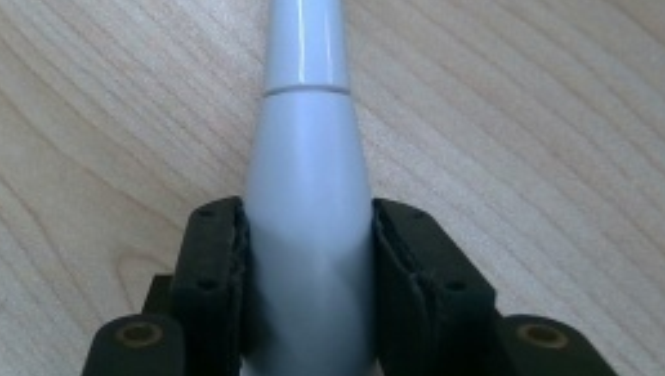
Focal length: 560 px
Where in the image can you see a toothbrush? It may not be in the frame, in which case answer "absent".
Answer:
column 305, row 287
How much distance separates the camera from the spot at column 356, row 197, in cm? A rough figure will do. Number only.
Answer:
9
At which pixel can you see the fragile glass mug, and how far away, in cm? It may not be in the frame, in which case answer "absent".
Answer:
absent
